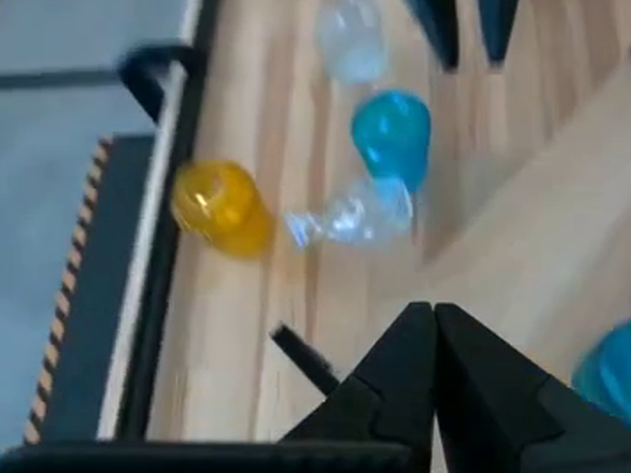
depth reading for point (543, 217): 46 cm
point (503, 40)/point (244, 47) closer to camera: Point (503, 40)
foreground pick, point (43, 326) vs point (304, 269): Point (304, 269)
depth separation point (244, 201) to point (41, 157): 132 cm
